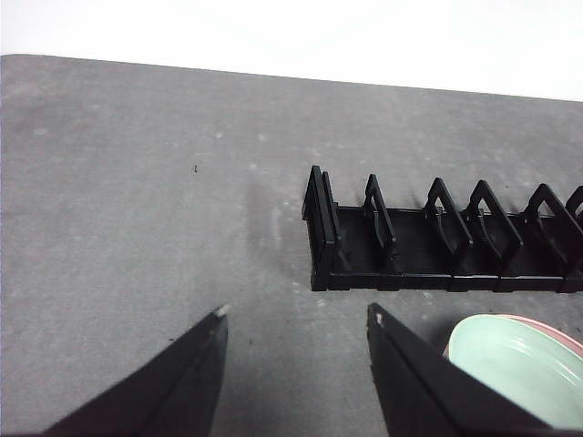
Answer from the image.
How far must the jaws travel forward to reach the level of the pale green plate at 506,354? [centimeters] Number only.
23.8
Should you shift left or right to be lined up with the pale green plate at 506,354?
right
